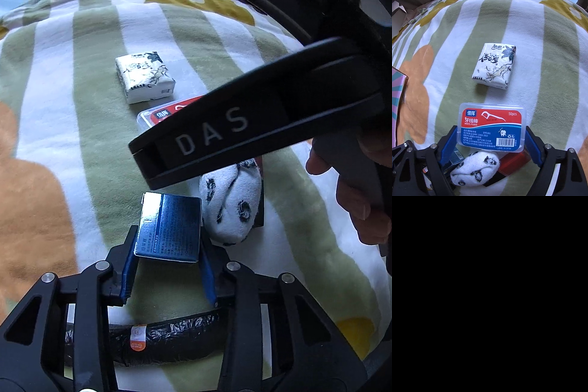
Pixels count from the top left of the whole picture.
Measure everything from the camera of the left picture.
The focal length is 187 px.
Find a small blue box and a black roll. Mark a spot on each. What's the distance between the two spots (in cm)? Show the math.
Small blue box: at (170, 227), depth ≈ 9.8 cm
Black roll: at (168, 340), depth ≈ 8.1 cm
Offset in the image plane ≈ 7.0 cm
Depth offset = 9.8 - 8.1 = 1.7 cm
Distance = √(offset in the image plane² + depth offset²) = √(7.0² + 1.7²) = 7.2 cm
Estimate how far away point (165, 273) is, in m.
0.115
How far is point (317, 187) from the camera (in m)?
0.160
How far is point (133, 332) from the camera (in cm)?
8.4
